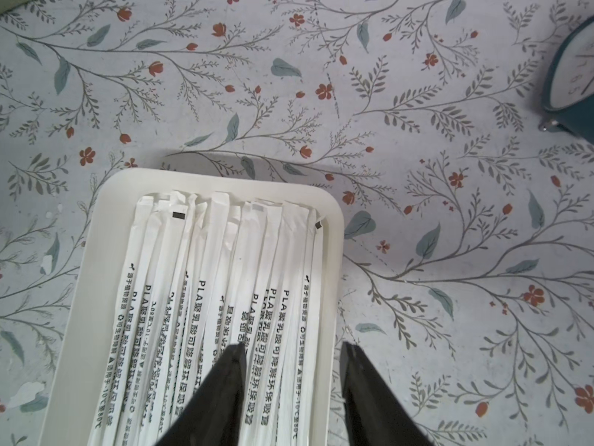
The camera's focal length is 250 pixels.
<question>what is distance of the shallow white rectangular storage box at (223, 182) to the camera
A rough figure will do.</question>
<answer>8 inches or so.</answer>
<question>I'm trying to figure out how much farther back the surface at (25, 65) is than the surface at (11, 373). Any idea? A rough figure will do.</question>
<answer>Estimated 2 inches.</answer>
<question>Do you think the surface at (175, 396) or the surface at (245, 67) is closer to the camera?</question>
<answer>That's the surface at (175, 396).</answer>
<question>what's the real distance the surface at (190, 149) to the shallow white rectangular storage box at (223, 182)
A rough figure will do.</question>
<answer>That's roughly 2 inches.</answer>
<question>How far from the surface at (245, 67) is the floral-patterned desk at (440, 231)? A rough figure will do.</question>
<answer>It comes to 9 inches.</answer>
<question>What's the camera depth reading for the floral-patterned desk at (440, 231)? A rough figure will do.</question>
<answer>9 inches or so.</answer>
